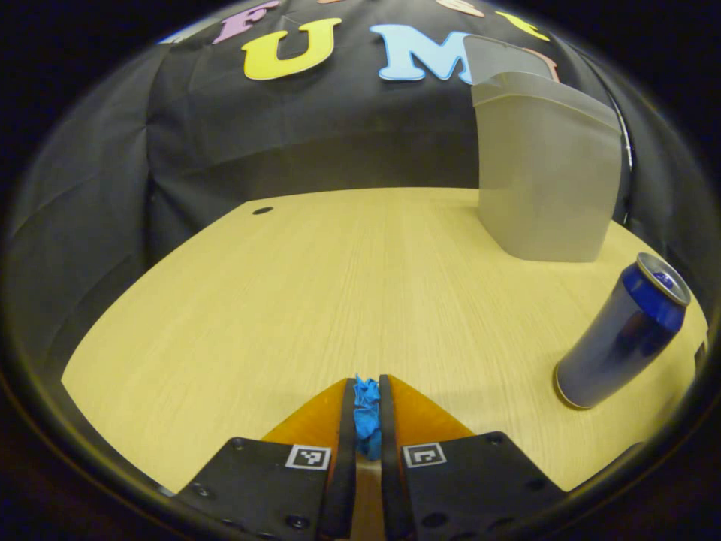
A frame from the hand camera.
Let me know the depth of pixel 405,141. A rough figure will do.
62 cm

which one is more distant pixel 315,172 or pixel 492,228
pixel 315,172

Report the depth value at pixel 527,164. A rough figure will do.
23 cm

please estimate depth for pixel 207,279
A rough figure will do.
34 cm

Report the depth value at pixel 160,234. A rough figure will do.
80 cm

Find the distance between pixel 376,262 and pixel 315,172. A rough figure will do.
55 cm

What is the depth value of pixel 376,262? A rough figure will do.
34 cm

